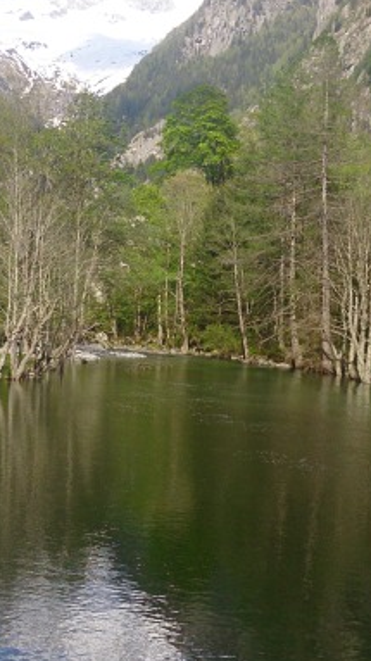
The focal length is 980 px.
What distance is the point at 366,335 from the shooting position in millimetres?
65179

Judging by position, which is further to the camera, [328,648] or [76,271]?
[76,271]

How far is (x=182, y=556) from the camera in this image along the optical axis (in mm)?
17600

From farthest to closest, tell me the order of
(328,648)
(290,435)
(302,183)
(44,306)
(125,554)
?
(302,183) → (44,306) → (290,435) → (125,554) → (328,648)

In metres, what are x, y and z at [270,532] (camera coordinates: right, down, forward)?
(1.70, 4.08, 19.74)

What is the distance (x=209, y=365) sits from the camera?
72.8 m

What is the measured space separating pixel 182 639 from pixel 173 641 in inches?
5.1

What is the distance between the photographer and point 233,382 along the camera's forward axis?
2241 inches

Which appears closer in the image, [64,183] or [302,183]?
[64,183]

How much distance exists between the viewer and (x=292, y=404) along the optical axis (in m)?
45.2

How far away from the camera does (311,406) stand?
44749mm

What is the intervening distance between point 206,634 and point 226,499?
29.6 feet

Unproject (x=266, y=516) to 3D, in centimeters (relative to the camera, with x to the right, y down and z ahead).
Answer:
(175, 402, 2108)

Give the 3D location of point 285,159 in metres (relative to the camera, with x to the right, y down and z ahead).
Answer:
(7.48, -12.79, 73.45)

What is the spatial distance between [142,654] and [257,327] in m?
67.6

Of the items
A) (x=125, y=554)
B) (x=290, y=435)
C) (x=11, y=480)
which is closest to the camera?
(x=125, y=554)

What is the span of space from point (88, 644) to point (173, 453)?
1577 centimetres

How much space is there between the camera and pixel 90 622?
14000 millimetres

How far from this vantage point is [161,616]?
1440cm

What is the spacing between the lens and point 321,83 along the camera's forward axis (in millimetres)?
68425

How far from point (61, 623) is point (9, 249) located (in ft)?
117

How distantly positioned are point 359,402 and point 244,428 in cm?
1400

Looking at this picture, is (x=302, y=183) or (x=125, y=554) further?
(x=302, y=183)
